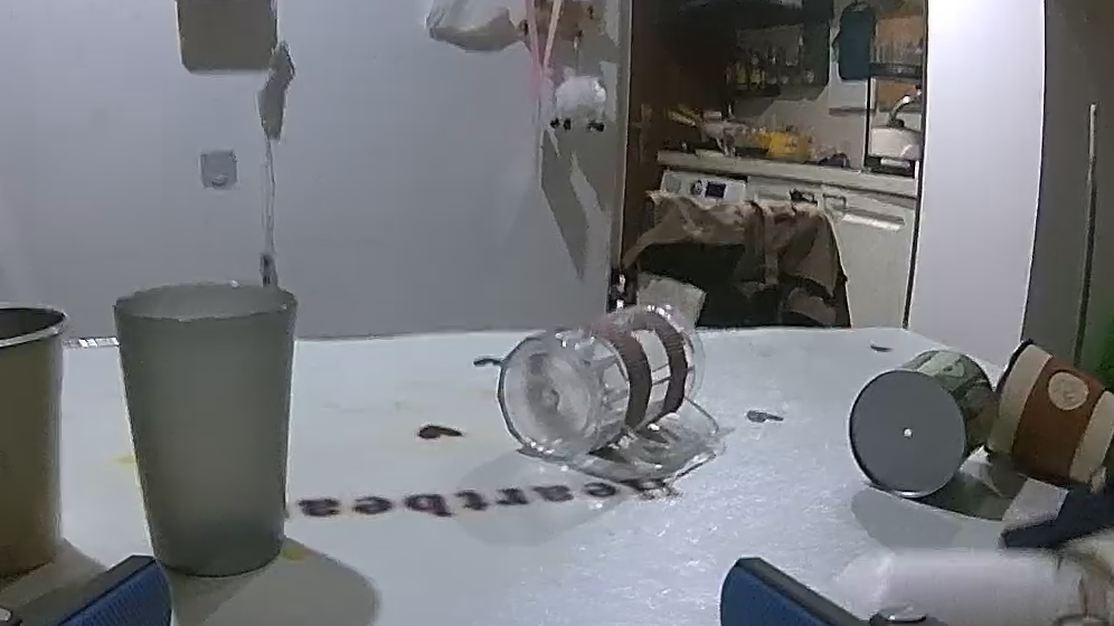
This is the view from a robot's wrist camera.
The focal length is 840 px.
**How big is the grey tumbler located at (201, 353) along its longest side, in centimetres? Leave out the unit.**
12.4

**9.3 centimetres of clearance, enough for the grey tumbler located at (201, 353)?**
yes

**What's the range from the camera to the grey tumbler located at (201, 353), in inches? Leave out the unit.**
12.0

